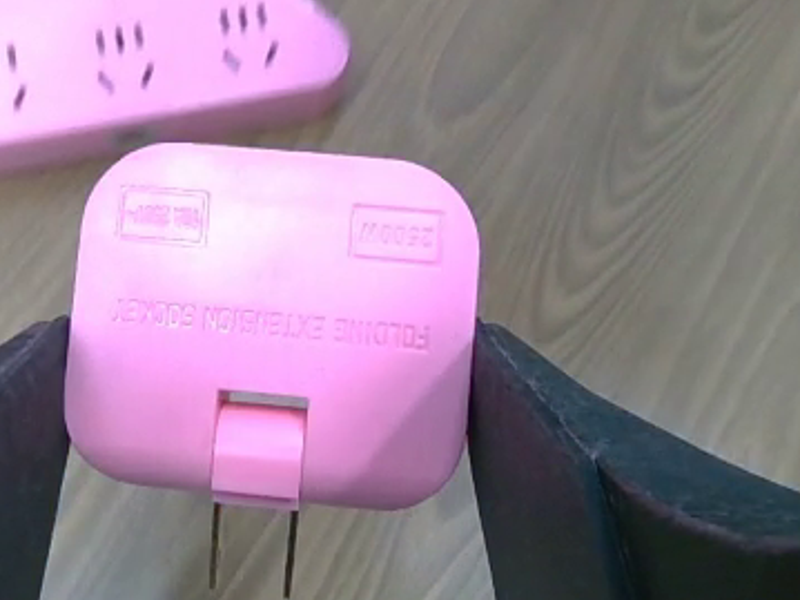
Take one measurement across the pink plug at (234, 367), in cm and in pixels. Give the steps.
Real size ≈ 6.3 cm
Edge pixels: (70, 353), (466, 388)
Size in the image = √((466 − 70)² + (388 − 353)²) = 398 px
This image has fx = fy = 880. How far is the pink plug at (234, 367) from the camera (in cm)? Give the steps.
Depth = focal length × real size ÷ size in the image = 880 × 6.3 ÷ 398 = 13.9 cm
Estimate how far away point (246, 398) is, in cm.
13.8
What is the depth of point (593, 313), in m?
0.294
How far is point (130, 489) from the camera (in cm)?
26.6
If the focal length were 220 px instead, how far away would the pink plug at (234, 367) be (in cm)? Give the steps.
Depth = focal length × real size ÷ size in the image = 220 × 6.3 ÷ 398 = 3.5 cm
